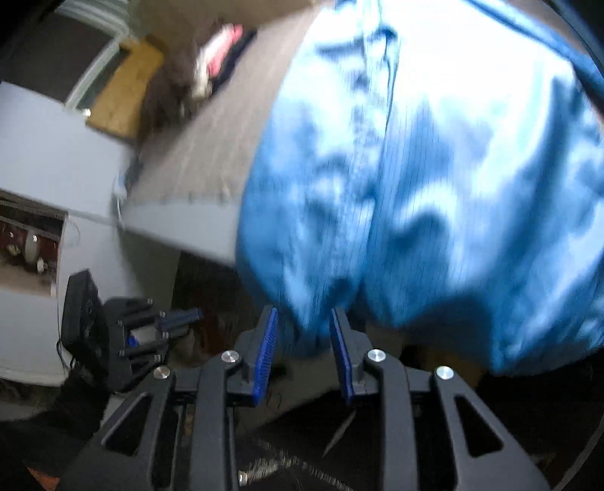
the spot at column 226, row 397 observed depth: 62 mm
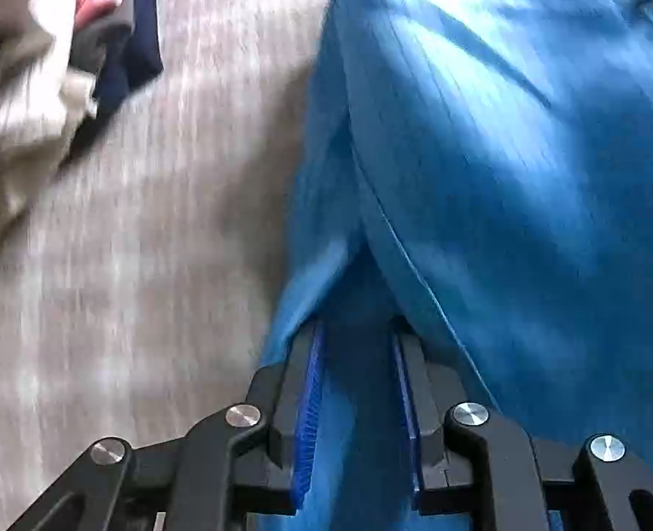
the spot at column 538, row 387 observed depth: 102 mm
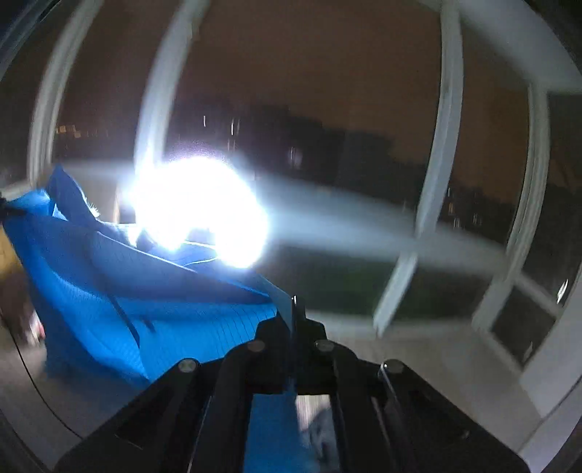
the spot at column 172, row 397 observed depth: 51 mm
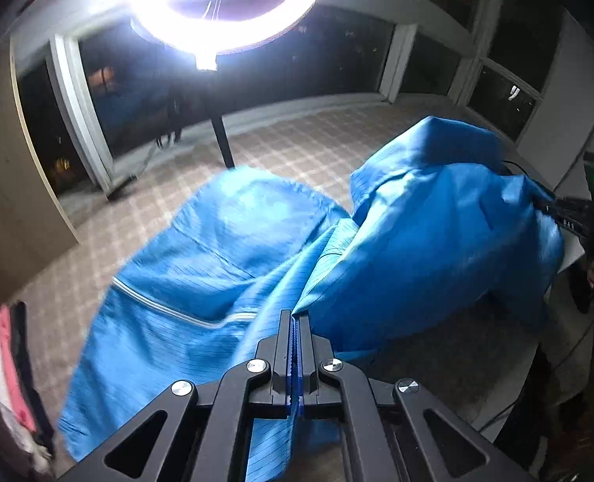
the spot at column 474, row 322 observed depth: 264 mm
